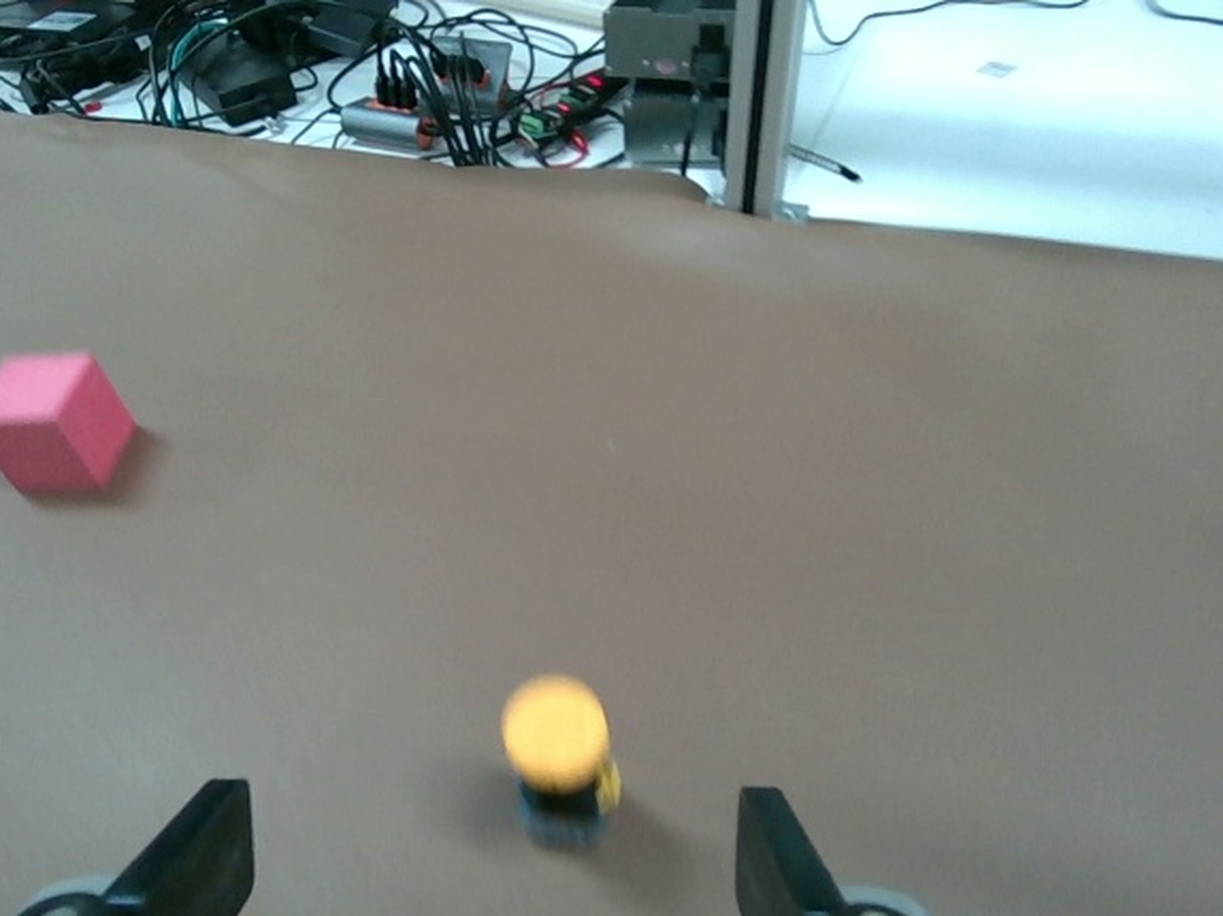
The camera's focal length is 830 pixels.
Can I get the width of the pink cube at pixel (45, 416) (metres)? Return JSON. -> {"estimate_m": 0.082}
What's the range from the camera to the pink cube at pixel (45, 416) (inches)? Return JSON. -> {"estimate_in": 18.5}
